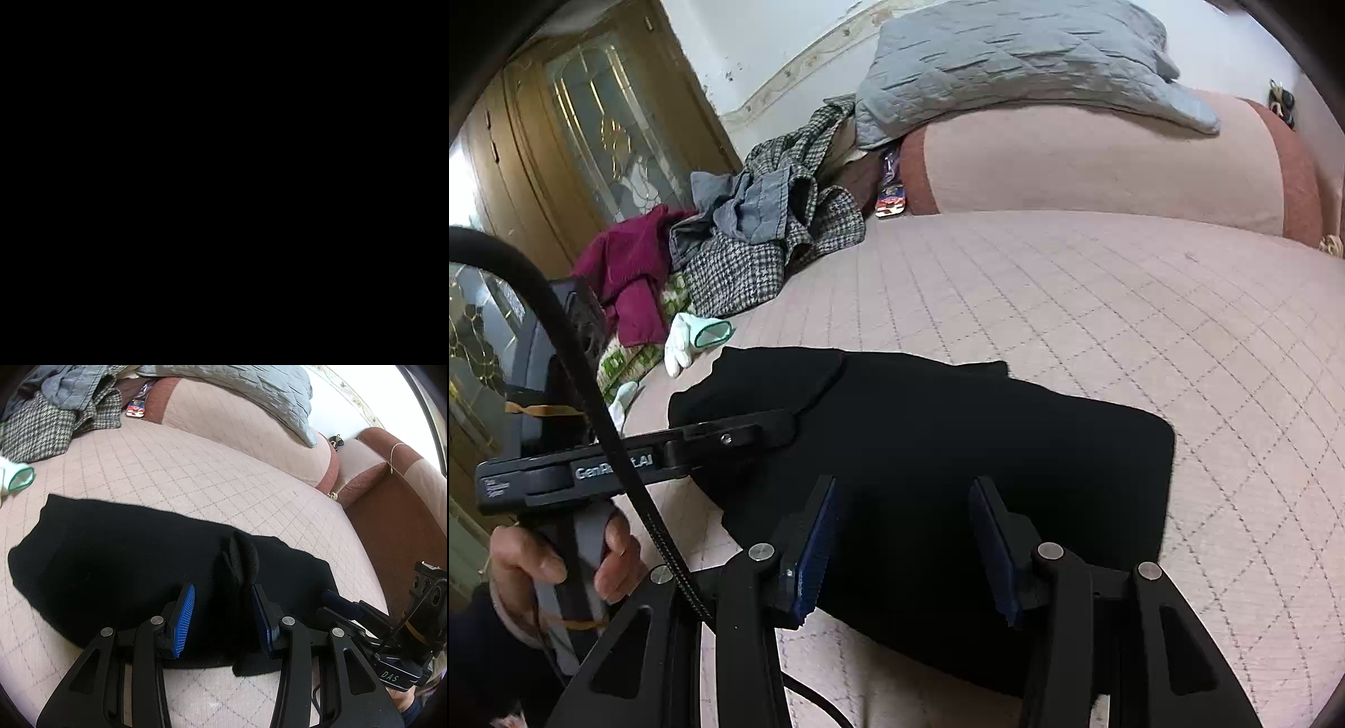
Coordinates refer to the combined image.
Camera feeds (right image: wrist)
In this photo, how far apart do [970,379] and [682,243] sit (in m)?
0.62

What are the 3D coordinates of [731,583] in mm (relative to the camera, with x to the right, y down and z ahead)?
(-37, 41, 62)

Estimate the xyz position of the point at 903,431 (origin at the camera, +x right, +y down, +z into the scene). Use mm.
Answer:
(3, 16, 162)

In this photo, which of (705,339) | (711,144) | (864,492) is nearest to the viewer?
(864,492)

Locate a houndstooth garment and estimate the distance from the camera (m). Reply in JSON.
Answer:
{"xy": [747, 263], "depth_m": 0.501}

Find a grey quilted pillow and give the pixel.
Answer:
[1014,62]

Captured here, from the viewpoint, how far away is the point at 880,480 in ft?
0.49

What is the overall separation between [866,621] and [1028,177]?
1.943 feet

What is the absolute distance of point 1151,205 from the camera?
34.2 cm

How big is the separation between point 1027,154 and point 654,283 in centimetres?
66.1

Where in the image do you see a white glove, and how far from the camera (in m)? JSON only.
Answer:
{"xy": [690, 342], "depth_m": 0.434}

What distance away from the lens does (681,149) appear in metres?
0.84

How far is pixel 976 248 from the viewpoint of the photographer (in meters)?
0.38

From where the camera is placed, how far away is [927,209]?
595 millimetres

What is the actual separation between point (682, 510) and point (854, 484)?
177mm

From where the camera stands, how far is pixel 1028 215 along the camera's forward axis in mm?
433

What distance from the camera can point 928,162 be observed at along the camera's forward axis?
1.754ft

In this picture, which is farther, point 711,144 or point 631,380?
point 711,144

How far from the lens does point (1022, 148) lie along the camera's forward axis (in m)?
0.42

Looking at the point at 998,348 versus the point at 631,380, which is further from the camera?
the point at 631,380
